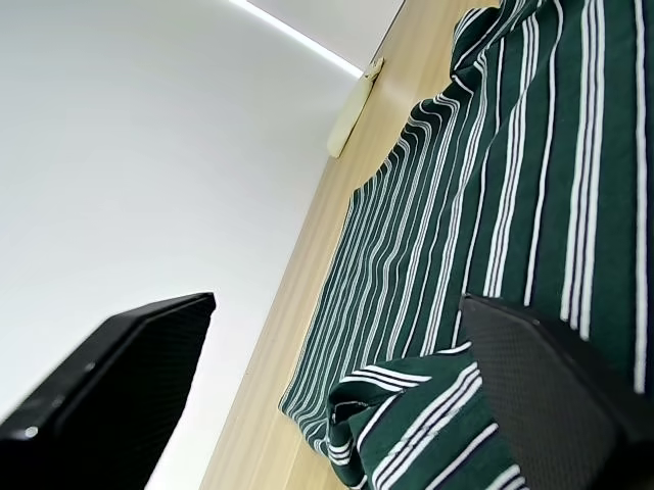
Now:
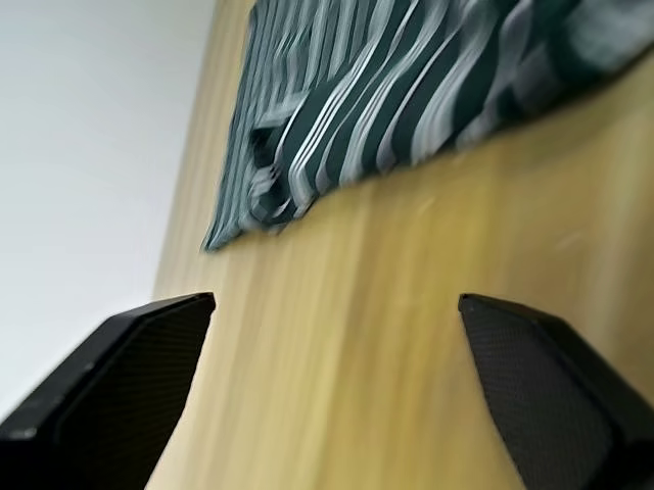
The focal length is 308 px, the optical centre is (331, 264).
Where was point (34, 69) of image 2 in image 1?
[199, 215]
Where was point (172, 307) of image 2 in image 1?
on the gripper
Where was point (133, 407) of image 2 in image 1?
on the gripper
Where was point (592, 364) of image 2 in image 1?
on the gripper
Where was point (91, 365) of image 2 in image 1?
on the gripper
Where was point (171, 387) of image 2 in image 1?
on the gripper
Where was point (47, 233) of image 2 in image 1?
hidden
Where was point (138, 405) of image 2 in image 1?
on the gripper
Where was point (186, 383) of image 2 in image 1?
on the gripper
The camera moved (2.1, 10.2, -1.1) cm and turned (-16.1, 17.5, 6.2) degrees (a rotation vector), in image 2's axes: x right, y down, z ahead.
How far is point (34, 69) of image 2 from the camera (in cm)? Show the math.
In image 1: (199, 215)
Lens distortion: too large to triangulate
Estimated depth: about 51.9 cm
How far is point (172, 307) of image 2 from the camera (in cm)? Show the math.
In image 1: it moves with the camera, so can't triangulate
Estimated depth: about 7.8 cm
